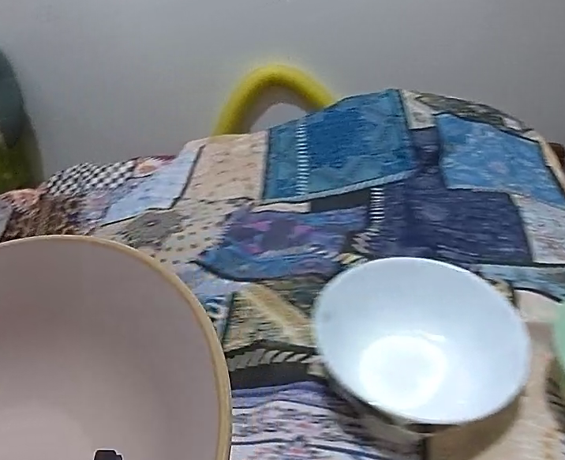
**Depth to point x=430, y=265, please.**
358 mm

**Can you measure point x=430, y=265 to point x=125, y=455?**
287 mm

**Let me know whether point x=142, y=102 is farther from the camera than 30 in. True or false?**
true

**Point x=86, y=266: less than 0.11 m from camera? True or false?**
false

